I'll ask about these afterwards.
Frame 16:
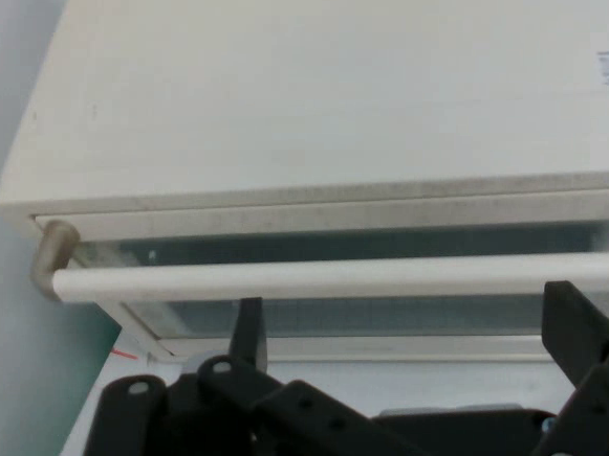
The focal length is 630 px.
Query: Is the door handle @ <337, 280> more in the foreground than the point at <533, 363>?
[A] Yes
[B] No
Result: [A]
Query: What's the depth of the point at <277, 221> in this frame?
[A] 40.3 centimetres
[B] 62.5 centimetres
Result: [A]
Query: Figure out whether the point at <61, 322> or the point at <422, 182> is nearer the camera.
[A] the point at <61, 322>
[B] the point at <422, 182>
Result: [B]
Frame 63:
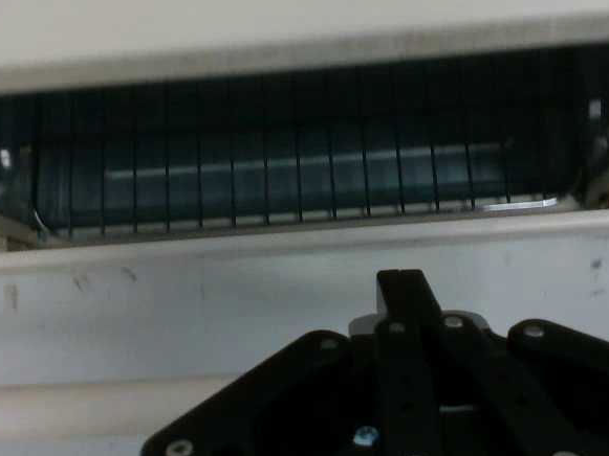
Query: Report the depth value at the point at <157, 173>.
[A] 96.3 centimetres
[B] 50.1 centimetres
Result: [B]
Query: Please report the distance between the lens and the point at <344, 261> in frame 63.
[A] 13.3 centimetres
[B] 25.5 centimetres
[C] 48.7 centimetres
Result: [C]
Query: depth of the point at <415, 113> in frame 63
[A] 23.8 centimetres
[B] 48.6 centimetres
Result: [B]
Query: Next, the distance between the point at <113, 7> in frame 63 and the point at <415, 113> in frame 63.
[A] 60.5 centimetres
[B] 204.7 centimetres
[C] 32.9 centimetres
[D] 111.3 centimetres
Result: [C]
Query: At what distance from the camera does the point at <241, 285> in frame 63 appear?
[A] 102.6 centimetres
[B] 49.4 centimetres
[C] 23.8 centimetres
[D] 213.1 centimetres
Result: [B]
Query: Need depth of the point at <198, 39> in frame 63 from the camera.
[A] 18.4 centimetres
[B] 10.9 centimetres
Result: [A]
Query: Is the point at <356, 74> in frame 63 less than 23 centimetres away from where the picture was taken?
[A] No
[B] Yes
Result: [A]
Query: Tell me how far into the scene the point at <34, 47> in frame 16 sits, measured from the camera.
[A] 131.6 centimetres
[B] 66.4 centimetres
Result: [B]
